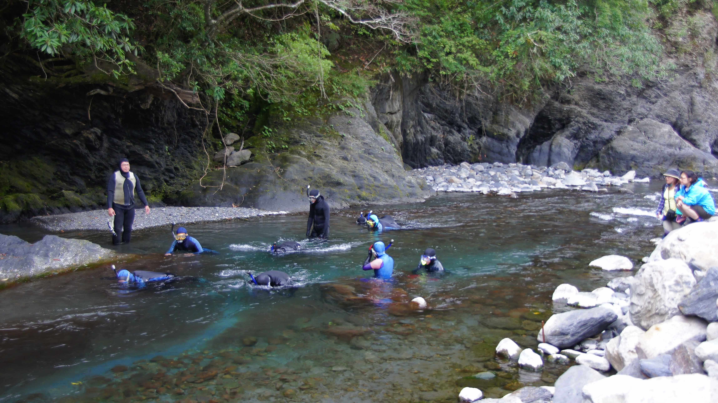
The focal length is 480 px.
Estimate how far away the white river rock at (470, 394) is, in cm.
400.4
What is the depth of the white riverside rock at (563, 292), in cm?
636.7
